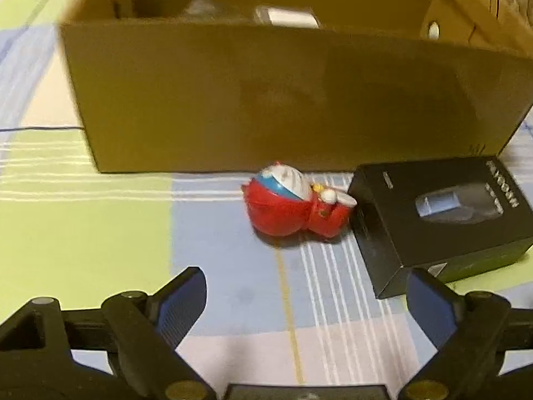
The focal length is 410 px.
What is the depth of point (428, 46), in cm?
22.9
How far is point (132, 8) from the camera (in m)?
0.330
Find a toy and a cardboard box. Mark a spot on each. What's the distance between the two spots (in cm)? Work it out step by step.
Toy: at (283, 202), depth ≈ 24.2 cm
Cardboard box: at (170, 93), depth ≈ 22.9 cm
Offset across the image ≈ 9.2 cm
Depth offset = 24.2 - 22.9 = 1.3 cm
Total distance = √(offset across the image² + depth offset²) = √(9.2² + 1.3²) = 9.3 cm
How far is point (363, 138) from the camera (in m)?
0.286
